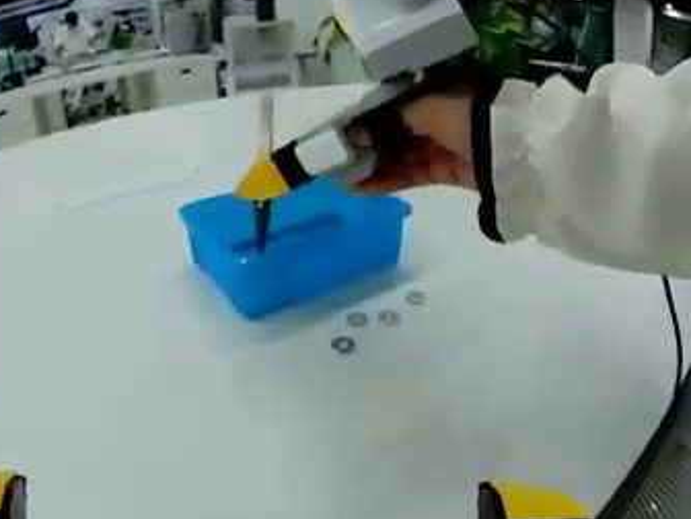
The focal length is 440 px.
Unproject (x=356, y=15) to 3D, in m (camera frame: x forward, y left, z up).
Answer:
(0.209, -0.012, 0.131)

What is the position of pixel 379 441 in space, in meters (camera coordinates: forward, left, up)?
(0.227, -0.022, -0.100)

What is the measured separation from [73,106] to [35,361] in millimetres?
4478

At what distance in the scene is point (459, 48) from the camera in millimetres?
206

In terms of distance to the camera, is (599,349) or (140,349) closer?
(140,349)

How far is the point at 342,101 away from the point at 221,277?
0.822 meters

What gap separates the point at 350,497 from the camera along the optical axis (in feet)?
0.642

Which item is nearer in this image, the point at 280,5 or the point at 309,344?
the point at 309,344

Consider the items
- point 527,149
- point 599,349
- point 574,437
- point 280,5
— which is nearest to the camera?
point 527,149

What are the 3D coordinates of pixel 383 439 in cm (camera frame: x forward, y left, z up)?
(22.8, -2.4, -9.9)

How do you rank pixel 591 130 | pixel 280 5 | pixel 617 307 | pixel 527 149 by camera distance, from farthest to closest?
pixel 280 5 > pixel 617 307 > pixel 527 149 > pixel 591 130

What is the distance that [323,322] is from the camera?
0.313 m

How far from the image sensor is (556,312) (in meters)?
0.337

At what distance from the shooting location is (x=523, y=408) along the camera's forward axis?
25.0 centimetres

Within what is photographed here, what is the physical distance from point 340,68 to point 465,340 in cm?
294.3

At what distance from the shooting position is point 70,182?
553 millimetres

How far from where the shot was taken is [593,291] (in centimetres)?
36.5

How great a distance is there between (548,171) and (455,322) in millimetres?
151

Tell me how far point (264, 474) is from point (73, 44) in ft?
18.375

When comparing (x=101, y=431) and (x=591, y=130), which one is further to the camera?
(x=101, y=431)

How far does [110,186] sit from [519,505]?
1.963 ft

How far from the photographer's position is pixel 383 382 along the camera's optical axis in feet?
0.874

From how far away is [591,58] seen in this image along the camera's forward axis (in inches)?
57.30
